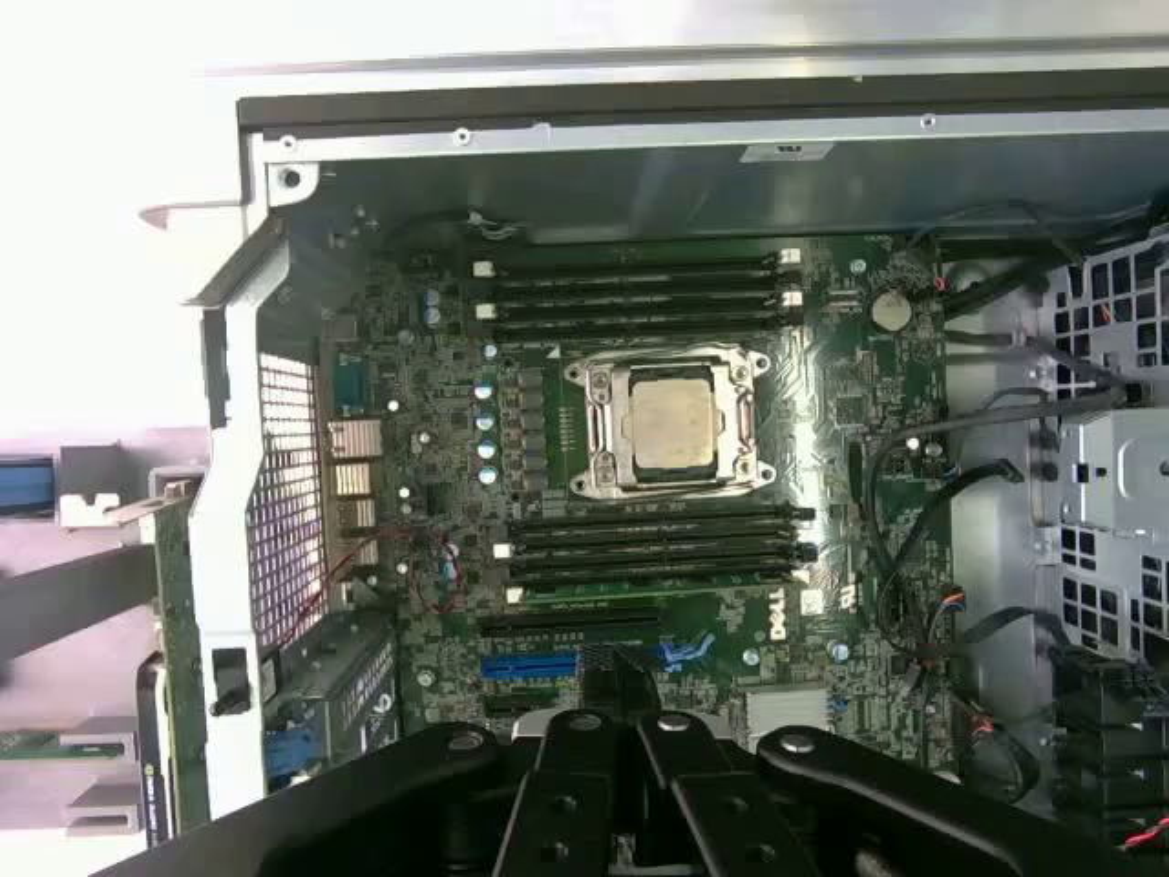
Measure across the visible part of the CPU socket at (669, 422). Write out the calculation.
Physical size ~ 8.2 cm
Endpoints: (589, 426), (753, 418)
Size in pixels = sqrt((753 - 589)**2 + (426 - 418)**2) = 164 px
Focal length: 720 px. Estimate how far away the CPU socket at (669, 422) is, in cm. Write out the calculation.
Distance = focal length * physical size / size in pixels = 720 * 8.2 / 164 = 36.0 cm
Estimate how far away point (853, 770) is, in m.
0.094
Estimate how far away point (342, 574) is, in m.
0.335
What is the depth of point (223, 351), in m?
0.220
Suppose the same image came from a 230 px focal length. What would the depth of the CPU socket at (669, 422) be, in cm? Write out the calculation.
Distance = focal length * physical size / size in pixels = 230 * 8.2 / 164 = 11.5 cm
